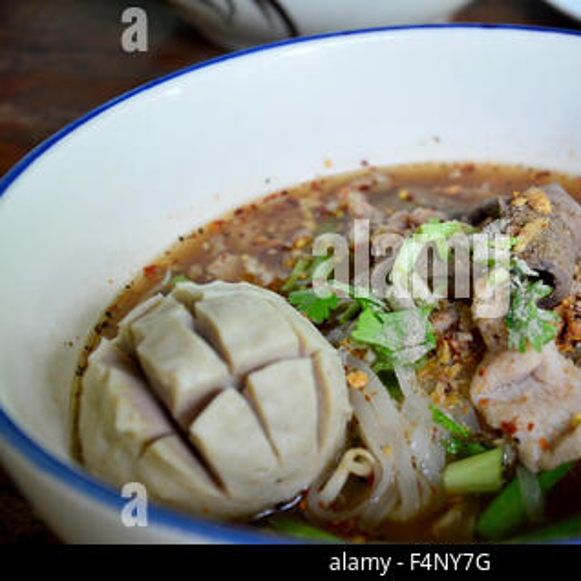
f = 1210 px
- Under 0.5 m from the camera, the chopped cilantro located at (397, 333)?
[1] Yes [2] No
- 1
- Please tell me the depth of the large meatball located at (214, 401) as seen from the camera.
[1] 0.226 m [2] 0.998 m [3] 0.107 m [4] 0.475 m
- 1
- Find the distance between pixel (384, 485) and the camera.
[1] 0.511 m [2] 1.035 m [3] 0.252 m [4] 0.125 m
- 3
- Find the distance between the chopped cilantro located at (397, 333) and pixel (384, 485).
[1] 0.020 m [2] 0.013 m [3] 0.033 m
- 3
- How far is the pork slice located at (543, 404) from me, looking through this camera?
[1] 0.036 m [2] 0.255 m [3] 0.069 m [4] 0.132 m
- 2
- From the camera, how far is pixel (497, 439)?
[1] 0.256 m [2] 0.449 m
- 1
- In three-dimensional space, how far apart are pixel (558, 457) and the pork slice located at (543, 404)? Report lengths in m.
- 0.012 m
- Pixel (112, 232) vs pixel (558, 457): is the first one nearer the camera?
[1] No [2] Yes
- 1
